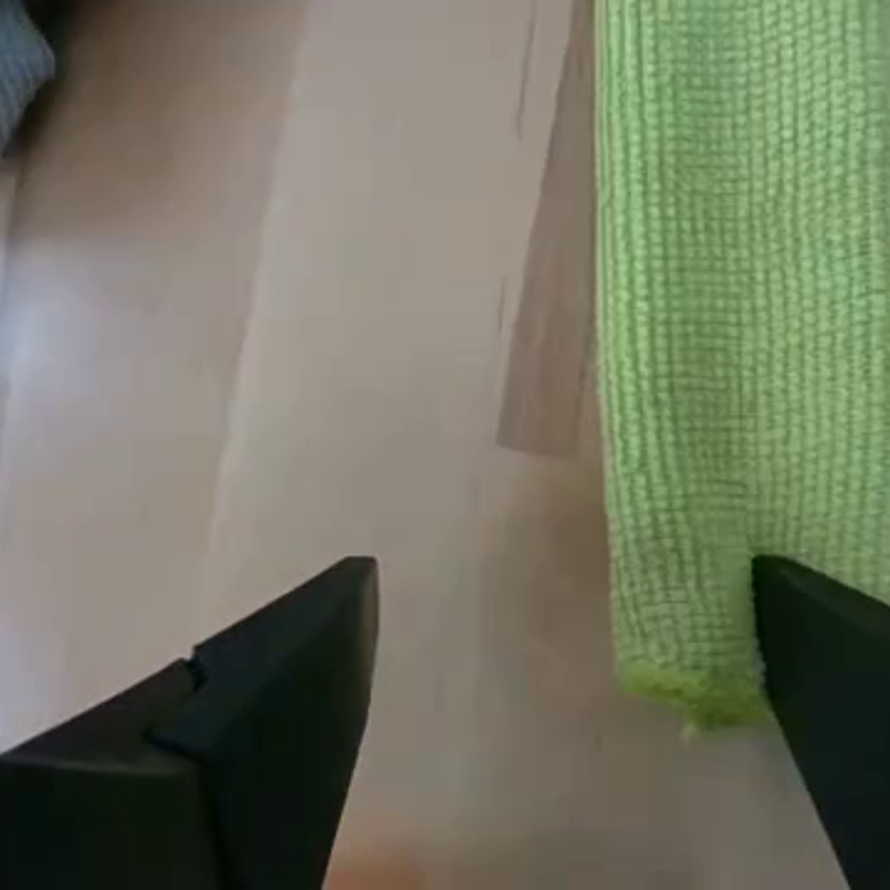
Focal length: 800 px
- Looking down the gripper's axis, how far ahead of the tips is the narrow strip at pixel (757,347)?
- 0.2 in
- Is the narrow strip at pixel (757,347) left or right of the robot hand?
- right
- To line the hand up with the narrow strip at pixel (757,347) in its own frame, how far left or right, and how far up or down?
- right 0.9 in, then up 1.3 in
